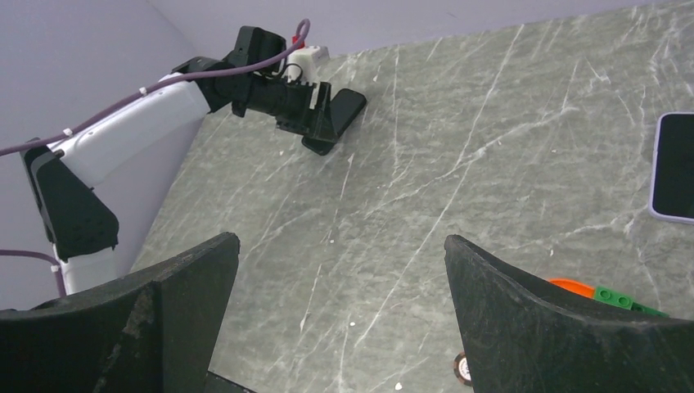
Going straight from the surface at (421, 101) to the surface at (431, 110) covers 3cm.
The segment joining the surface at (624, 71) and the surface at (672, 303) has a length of 33cm.
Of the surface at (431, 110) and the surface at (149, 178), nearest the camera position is the surface at (431, 110).
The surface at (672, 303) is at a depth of 38cm.
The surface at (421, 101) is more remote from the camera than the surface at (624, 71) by 14cm.
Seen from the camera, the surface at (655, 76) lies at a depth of 50cm.
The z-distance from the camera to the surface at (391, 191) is 60cm.
